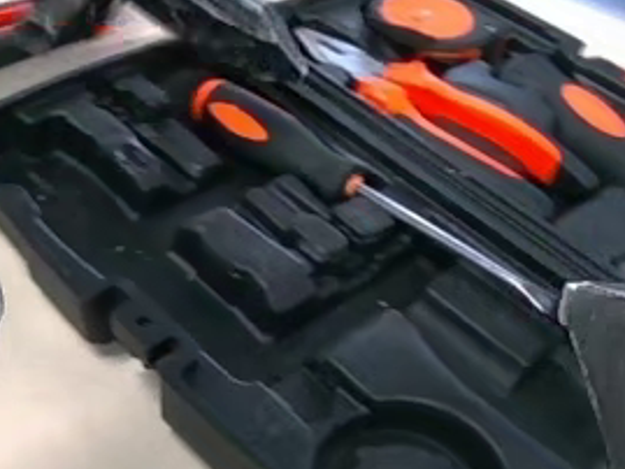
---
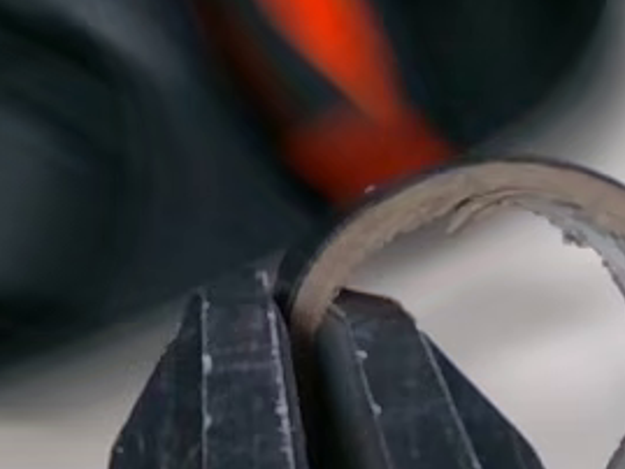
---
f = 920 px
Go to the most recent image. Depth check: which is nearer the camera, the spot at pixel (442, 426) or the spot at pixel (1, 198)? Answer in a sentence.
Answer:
Measured from the camera, the closer of the spot at pixel (442, 426) and the spot at pixel (1, 198) is the spot at pixel (442, 426).
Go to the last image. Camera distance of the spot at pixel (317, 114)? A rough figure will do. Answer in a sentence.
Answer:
In camera coordinates, the spot at pixel (317, 114) has a depth of 0.14 metres.
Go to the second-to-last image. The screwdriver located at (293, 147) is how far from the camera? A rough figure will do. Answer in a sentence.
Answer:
The estimated depth of the screwdriver located at (293, 147) from the camera is 0.33 metres.
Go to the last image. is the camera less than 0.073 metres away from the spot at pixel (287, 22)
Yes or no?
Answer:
No.
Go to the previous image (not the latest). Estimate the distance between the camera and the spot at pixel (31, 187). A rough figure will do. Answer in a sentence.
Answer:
Relative to the camera, the spot at pixel (31, 187) sits at a depth of 0.32 metres.
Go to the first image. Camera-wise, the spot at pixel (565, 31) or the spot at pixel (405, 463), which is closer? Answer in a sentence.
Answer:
Depth-wise, of the spot at pixel (565, 31) and the spot at pixel (405, 463), the nearer is the spot at pixel (405, 463).
